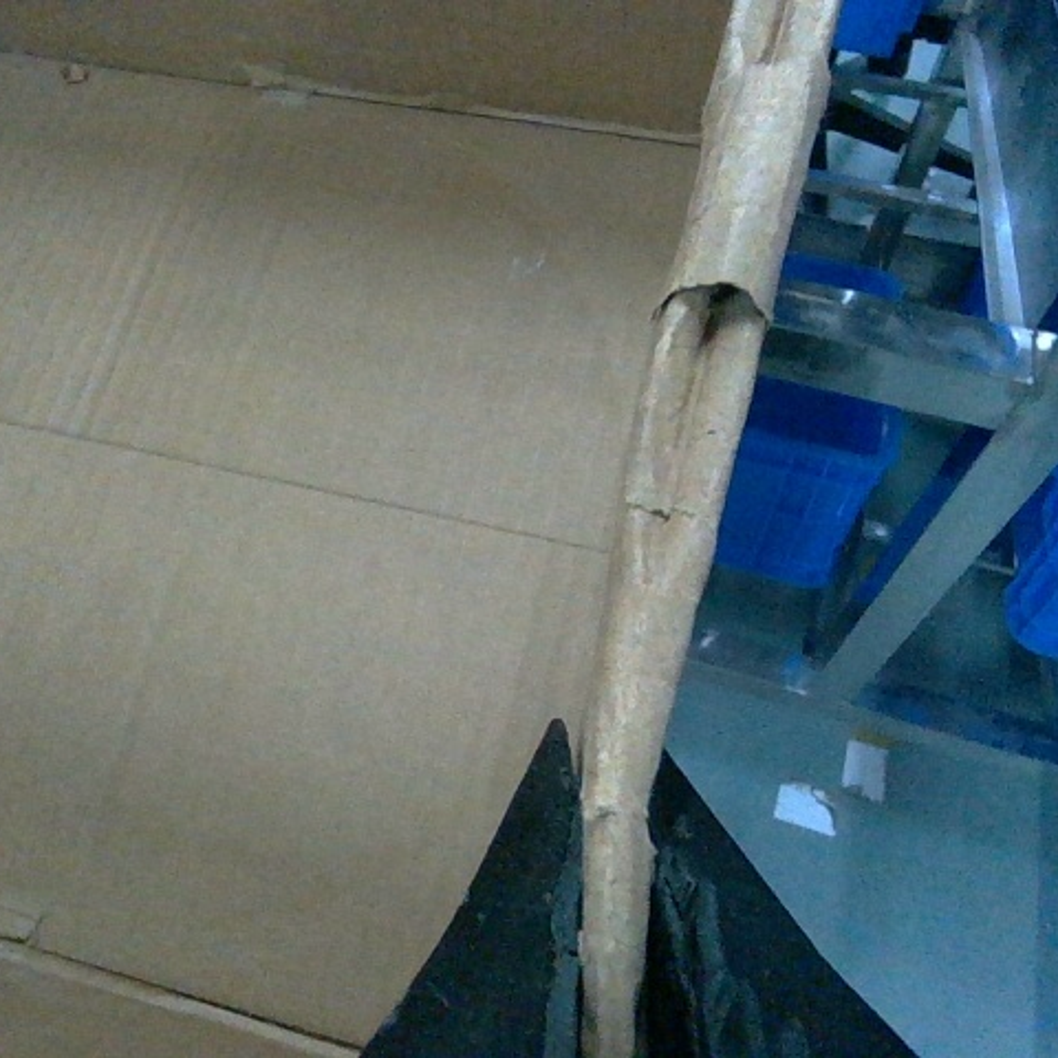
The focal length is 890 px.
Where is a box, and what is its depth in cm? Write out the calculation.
Location: (234, 441)
Edges: (103, 972), (281, 93)
Span in the image = sqrt((281 - 103)^2 + (972 - 93)^2) = 897 px
Physical span ≈ 29.6 cm
Depth = focal length * physical span / span in the image = 890 * 29.6 / 897 = 29.4 cm
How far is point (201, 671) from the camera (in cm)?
26.2
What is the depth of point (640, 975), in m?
0.076
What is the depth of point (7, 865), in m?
0.253
